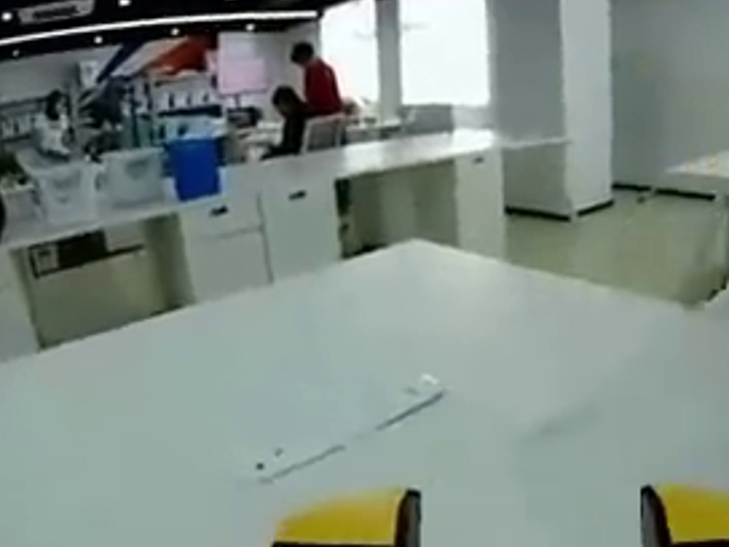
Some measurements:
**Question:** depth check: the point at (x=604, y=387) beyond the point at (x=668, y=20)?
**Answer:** No.

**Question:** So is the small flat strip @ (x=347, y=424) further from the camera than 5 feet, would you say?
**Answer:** No.

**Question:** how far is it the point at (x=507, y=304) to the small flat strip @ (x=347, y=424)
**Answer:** approx 1.4 feet

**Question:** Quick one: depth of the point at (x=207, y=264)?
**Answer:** Approximately 8.3 feet.

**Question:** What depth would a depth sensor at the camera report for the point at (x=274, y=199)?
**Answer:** I'd say 8.7 feet.

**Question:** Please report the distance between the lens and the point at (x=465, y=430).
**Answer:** I'd estimate 2.1 feet.

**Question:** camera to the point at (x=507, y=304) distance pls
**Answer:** The point at (x=507, y=304) sits about 3.3 feet away.

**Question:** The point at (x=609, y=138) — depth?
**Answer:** I'd say 15.0 feet.

